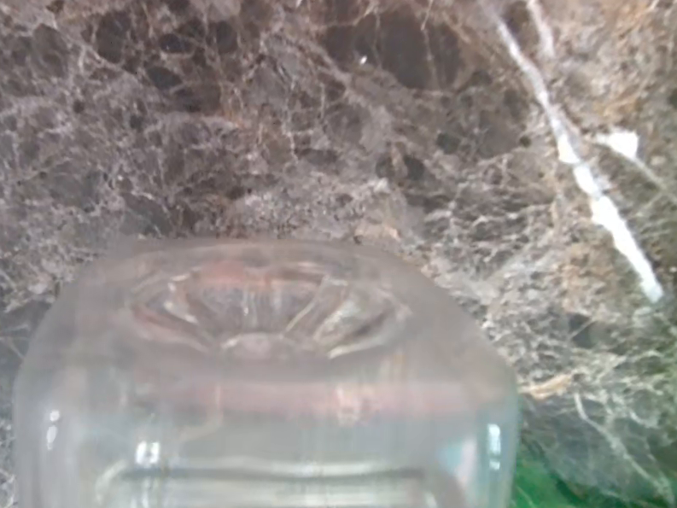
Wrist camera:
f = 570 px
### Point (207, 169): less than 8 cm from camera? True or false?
false

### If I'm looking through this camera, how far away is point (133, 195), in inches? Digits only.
6.0

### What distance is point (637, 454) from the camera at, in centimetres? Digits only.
18.1

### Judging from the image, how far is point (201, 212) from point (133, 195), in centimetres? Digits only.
1.9

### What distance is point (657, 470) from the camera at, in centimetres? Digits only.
18.3

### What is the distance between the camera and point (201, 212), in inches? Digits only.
6.1

